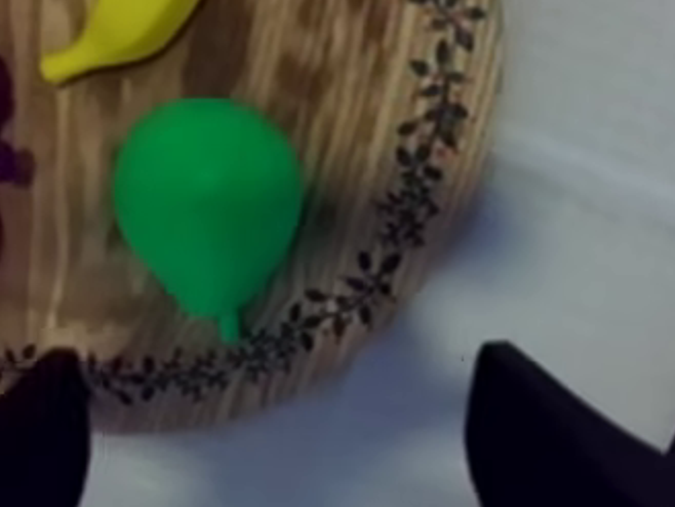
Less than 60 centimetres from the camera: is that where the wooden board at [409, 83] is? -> yes
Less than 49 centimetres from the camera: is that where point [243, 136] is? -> yes
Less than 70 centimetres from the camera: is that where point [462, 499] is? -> yes
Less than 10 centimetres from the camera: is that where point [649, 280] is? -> no
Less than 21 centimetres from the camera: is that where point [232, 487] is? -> no
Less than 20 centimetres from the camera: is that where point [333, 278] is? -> no
